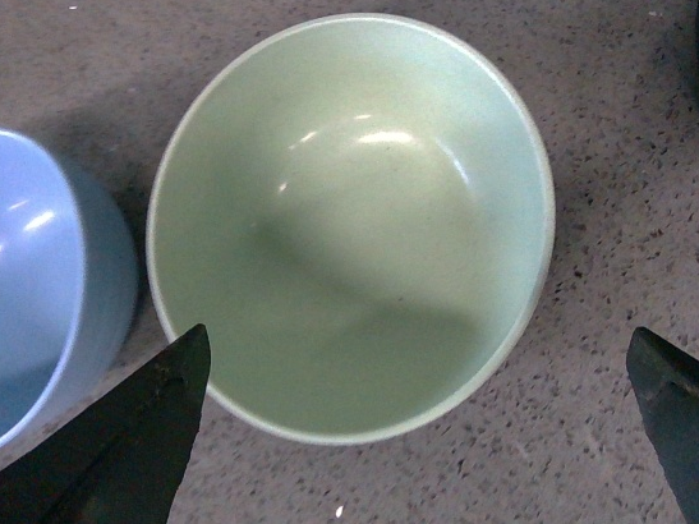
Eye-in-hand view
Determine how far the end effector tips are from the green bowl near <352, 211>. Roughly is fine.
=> I estimate 0.12 m.
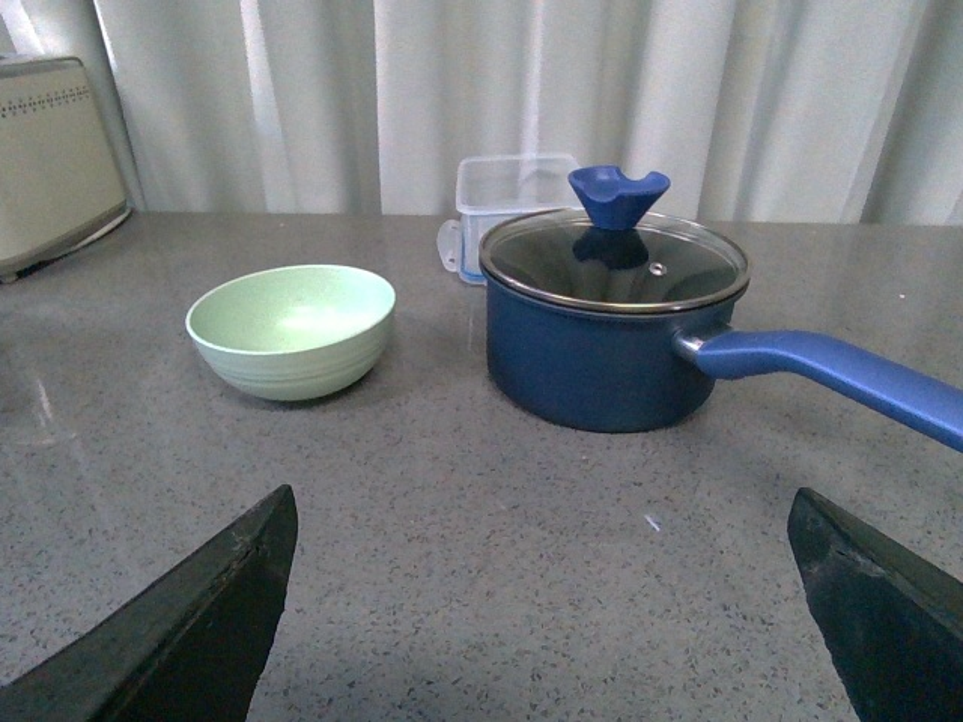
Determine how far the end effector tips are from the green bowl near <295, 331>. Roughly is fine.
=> I estimate 0.39 m.
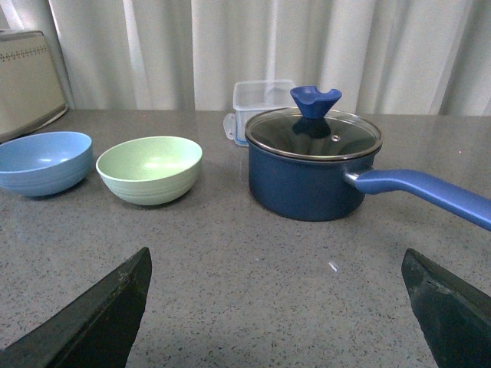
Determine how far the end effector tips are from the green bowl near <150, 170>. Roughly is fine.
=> I estimate 0.39 m.
